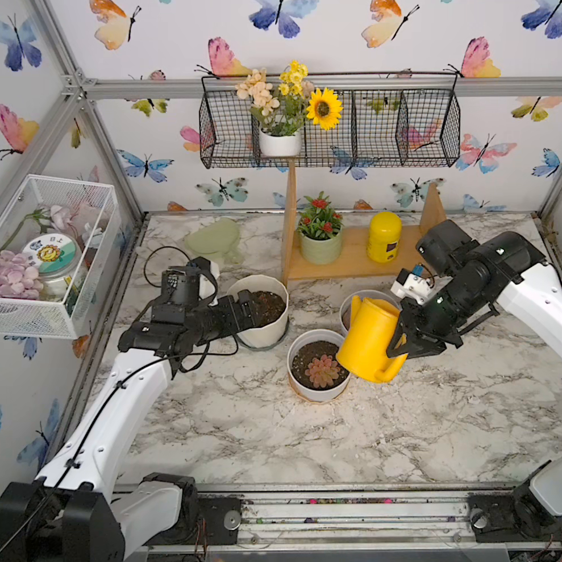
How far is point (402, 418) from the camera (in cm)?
87.3
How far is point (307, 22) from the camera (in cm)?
87.1
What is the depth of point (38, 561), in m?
0.406
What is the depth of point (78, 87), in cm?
92.7
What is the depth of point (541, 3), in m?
0.844
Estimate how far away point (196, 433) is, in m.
0.850
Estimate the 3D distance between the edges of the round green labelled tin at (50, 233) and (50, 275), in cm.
7.2
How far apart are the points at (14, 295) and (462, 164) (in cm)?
103.0
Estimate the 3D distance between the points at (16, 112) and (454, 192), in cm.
103.9
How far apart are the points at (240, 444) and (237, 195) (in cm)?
67.5
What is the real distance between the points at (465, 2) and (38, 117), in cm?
88.5
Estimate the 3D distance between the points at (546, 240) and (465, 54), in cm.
57.9
